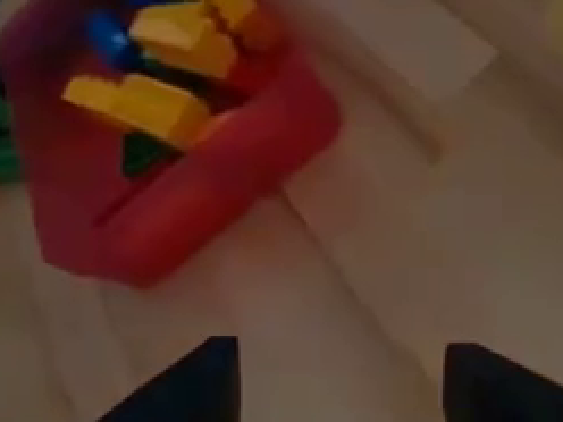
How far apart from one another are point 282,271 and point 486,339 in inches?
4.81

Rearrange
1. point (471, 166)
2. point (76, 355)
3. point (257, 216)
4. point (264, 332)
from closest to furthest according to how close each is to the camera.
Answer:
point (471, 166), point (264, 332), point (257, 216), point (76, 355)

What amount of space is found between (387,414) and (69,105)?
331 millimetres

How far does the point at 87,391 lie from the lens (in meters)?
0.45

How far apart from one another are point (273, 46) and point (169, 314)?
172mm

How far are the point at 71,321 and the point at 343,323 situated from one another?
205 mm

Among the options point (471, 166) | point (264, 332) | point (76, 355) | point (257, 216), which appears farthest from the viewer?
point (76, 355)

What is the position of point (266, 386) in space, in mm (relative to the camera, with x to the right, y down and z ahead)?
(-8, 90, 376)

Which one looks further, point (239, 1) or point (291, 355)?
point (239, 1)

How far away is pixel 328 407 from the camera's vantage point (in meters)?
0.35

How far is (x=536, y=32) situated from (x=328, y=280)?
0.16 metres

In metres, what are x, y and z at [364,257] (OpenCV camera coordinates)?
(0.042, 0.024, 0.376)

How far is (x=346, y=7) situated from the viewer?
46.0 centimetres

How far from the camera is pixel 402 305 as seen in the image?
35.3 cm

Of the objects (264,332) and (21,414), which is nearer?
(264,332)

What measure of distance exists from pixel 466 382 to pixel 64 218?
1.226 feet

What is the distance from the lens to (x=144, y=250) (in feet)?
1.39

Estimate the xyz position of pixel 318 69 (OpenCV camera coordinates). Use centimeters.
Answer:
(2.3, -8.5, 45.0)

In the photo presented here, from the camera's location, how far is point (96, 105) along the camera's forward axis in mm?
506

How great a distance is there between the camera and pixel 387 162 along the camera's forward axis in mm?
393

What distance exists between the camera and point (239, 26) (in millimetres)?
442

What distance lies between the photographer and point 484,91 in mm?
378

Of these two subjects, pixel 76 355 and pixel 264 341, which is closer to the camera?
pixel 264 341
